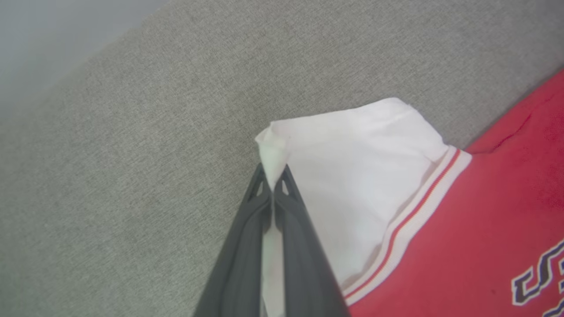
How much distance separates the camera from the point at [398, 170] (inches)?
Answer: Roughly 5.7 in.
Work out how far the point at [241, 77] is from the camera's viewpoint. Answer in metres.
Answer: Roughly 0.162 m.
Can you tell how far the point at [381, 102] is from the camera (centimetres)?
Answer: Roughly 15.3 cm.
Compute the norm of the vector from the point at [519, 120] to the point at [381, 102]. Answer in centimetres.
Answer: Roughly 10.3 cm.
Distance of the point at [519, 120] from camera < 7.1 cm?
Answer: No.
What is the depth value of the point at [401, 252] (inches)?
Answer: Roughly 5.6 in.
